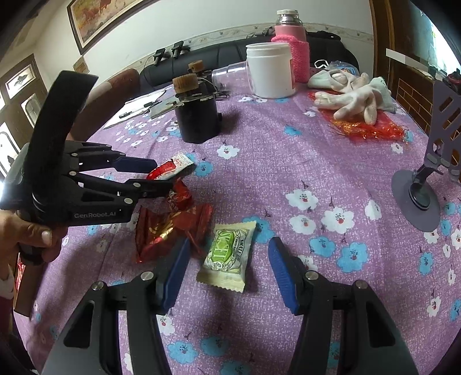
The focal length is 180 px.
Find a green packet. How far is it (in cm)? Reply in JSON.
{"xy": [223, 268], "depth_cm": 10.5}
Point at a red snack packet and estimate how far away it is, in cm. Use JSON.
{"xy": [157, 231], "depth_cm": 13.4}
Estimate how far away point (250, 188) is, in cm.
16.6
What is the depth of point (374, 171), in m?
0.141
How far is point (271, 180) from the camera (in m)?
0.166
